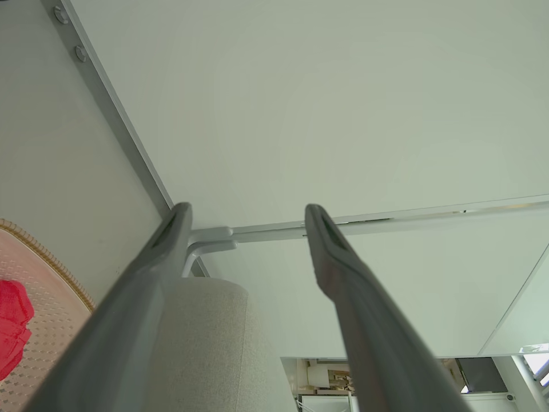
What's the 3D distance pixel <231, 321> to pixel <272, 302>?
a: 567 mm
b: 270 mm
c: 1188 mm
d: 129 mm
a
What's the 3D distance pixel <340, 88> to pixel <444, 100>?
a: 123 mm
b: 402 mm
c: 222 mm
c
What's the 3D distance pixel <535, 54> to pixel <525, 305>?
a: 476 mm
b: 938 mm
b
